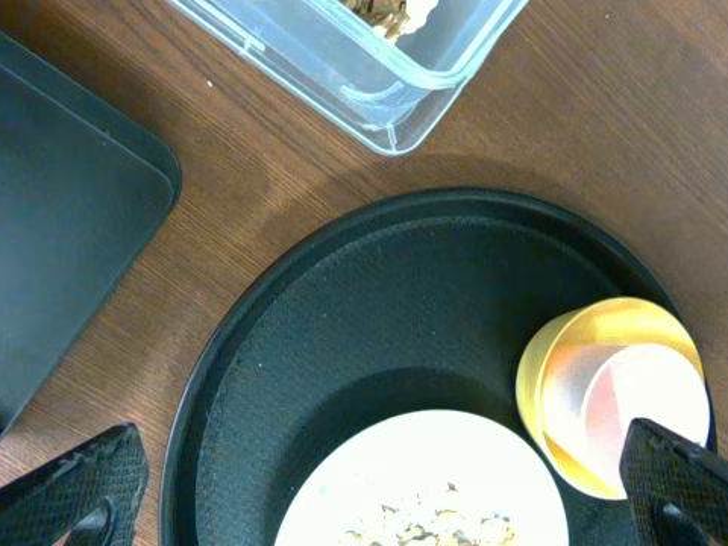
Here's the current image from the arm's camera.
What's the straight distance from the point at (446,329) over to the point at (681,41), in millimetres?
297 millimetres.
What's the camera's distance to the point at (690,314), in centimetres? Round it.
36 centimetres.
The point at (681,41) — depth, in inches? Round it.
15 inches.
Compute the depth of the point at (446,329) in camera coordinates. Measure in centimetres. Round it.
32 centimetres.
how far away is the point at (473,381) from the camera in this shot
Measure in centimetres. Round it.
32 centimetres.
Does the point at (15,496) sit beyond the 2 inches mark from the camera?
Yes.
